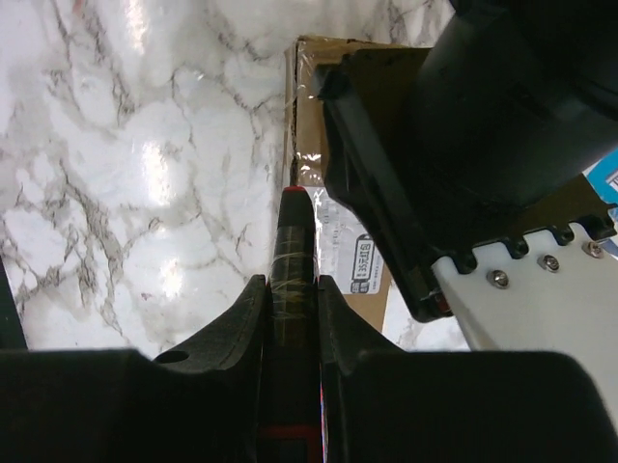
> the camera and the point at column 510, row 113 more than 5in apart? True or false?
False
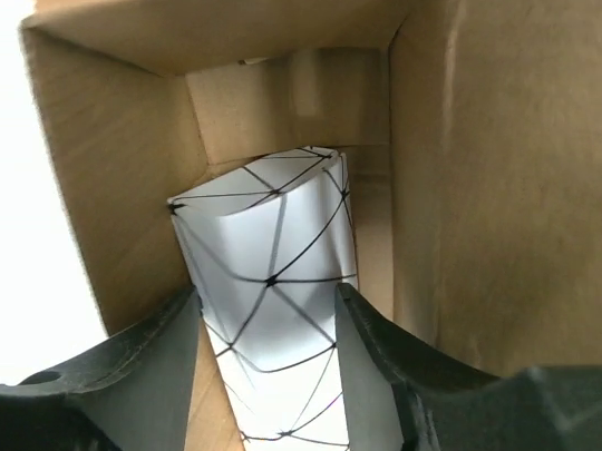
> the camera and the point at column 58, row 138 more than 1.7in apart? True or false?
True
